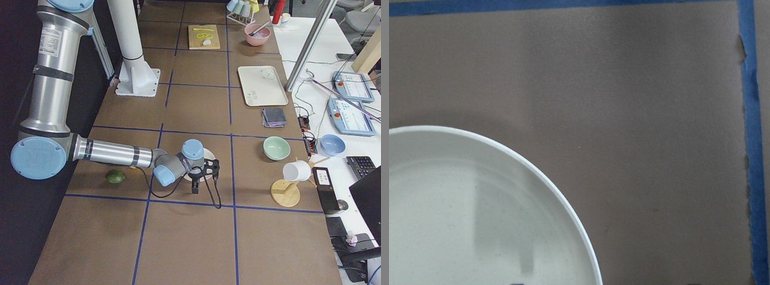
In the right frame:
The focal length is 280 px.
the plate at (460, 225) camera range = 6.9 in
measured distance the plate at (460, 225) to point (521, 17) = 5.6 in
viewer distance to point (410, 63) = 7.3 in
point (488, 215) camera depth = 6.9 in
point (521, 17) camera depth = 7.2 in
